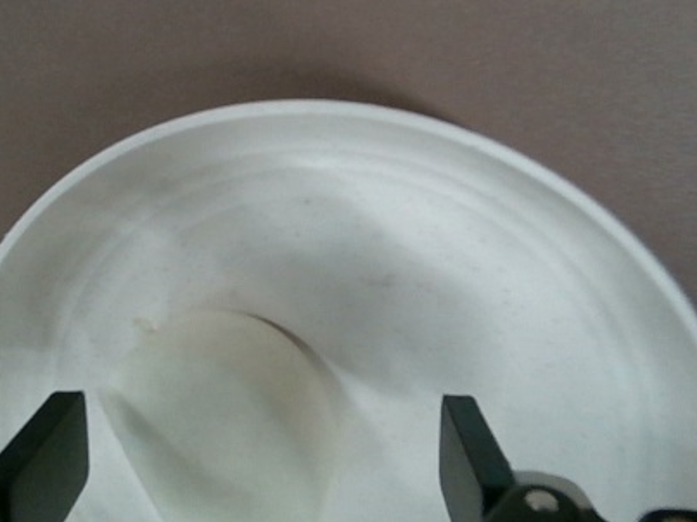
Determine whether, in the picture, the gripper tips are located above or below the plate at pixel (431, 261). In the picture, the gripper tips are below the plate at pixel (431, 261).
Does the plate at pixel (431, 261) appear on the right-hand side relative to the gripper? Yes.
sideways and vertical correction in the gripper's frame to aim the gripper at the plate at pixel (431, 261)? In the end effector's frame, pointing the fingers straight at the plate at pixel (431, 261) calls for a shift of 42 millimeters right and 43 millimeters up.
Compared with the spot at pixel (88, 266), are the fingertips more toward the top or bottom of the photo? The fingertips are closer to the bottom edge than the spot at pixel (88, 266).
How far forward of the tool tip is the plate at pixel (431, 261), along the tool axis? Projected onto the approach axis, the distance from the fingertips to the plate at pixel (431, 261) comes to 7 millimeters.
